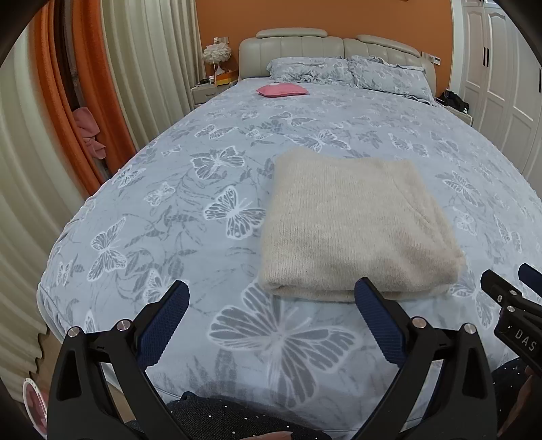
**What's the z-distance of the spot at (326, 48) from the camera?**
126.9 cm

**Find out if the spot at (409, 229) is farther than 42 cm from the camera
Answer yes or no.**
No

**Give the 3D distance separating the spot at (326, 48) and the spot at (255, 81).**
70.3 cm

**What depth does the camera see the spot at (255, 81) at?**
133.9 cm

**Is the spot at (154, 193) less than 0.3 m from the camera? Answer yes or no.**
No

